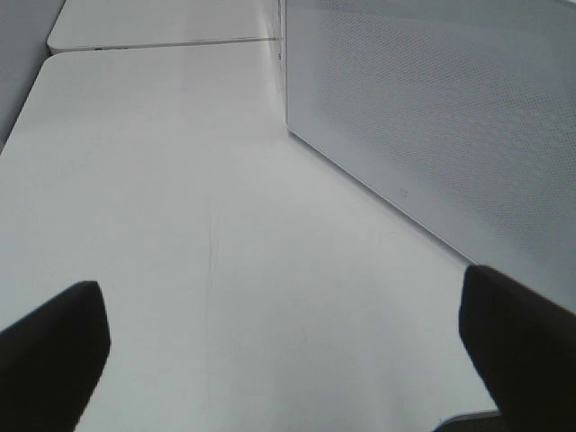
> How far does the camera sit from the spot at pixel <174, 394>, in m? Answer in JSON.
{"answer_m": 0.350}
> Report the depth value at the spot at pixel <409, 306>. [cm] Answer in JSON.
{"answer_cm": 39.6}
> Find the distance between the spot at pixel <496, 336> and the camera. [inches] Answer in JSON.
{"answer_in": 4.1}
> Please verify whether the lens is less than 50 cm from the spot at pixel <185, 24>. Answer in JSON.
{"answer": false}
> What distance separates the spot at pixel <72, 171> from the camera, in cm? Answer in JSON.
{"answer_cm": 52.1}
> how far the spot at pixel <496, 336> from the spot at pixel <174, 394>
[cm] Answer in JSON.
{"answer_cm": 30.6}
